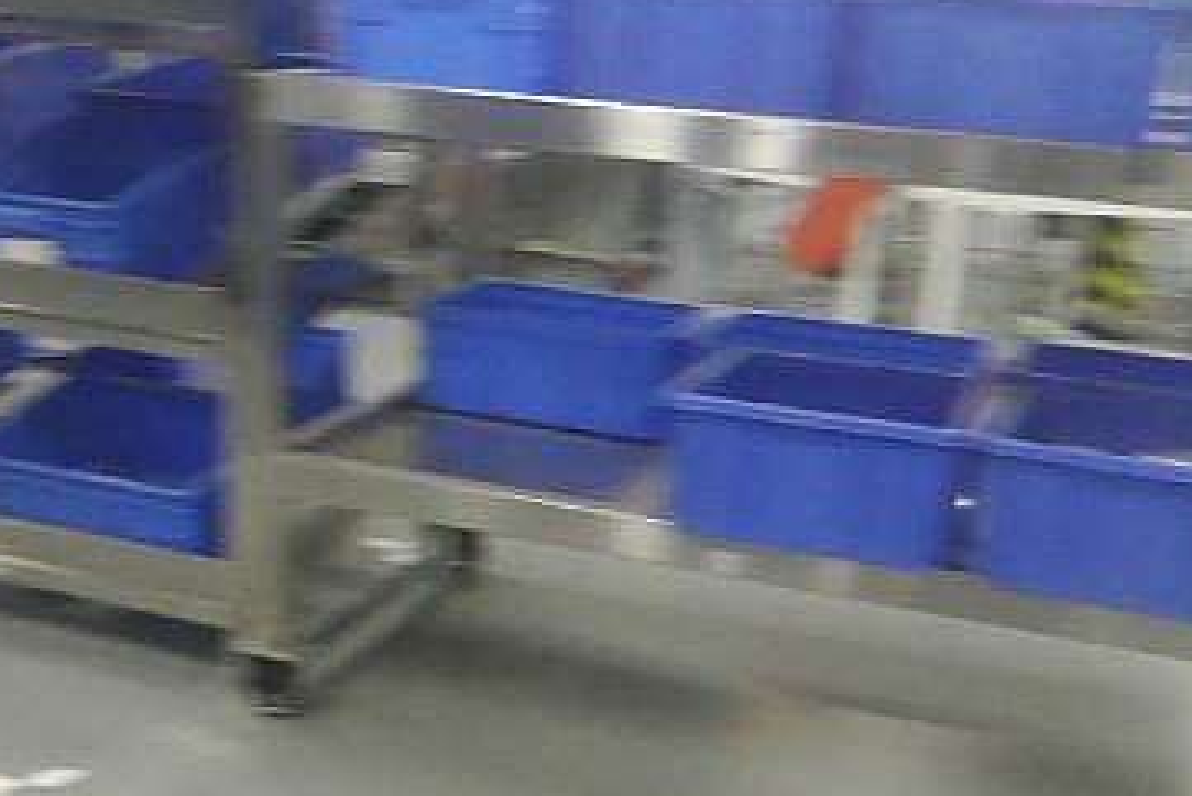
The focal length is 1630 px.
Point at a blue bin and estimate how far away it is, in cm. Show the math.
Pixel: (800, 454)
Endpoints: (676, 454), (966, 465)
Apparent size = √((966 − 676)² + (465 − 454)²) = 290 px
True size ≈ 34.2 cm
Distance from the camera = focal length × true size / apparent size = 1630 × 34.2 / 290 = 192.2 cm
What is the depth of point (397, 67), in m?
1.88
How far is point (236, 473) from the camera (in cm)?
226.5
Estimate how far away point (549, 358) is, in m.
2.36
